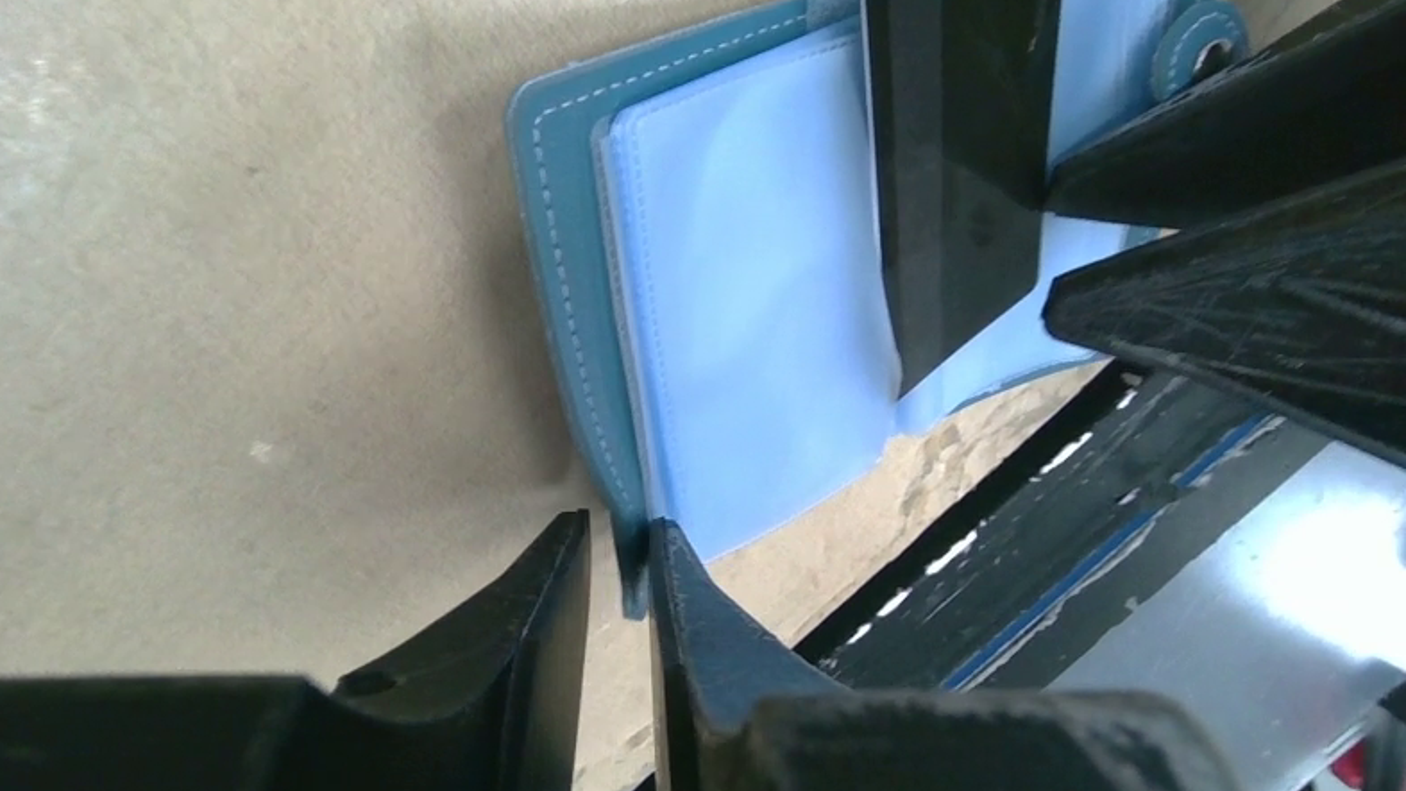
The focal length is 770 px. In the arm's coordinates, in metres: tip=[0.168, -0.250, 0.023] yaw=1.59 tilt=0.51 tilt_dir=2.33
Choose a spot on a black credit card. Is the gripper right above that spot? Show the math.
Black credit card: at (961, 24)
Going straight down, the gripper lands at: (618, 531)
Offset right in the image ≈ 0.065 m
Offset up in the image ≈ 0.087 m
Image right, in the arm's axes = (cos(yaw), sin(yaw)) = (cos(1.59), sin(1.59)) = (-0.019, 1.000)
Image up, in the arm's axes = (-sin(yaw), cos(yaw)) = (-1.000, -0.019)
Move = offset right × image right + offset up × image up = 0.065 × (-0.019, 1.000) + 0.087 × (-1.000, -0.019) = (-0.088, 0.063) m
New position = tip + move = (0.168, -0.250) + (-0.088, 0.063) = (0.080, -0.187) m
Length of the move = √((-0.088)² + 0.063²) = 0.108 m
Lined up (within 0.02 m)? 0.108 ≥ 0.02, so no
